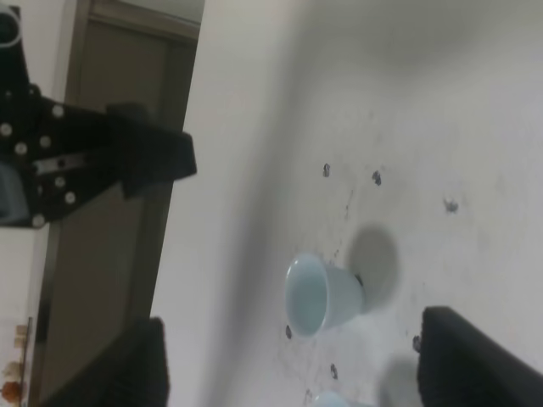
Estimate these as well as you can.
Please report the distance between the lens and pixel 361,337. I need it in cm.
34.6 centimetres
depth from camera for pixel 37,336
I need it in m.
2.074 metres
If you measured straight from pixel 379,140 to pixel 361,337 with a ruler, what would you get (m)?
0.134 metres
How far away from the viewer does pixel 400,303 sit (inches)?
12.4 inches
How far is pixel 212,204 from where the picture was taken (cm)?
63.5 centimetres
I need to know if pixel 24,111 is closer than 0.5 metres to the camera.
yes
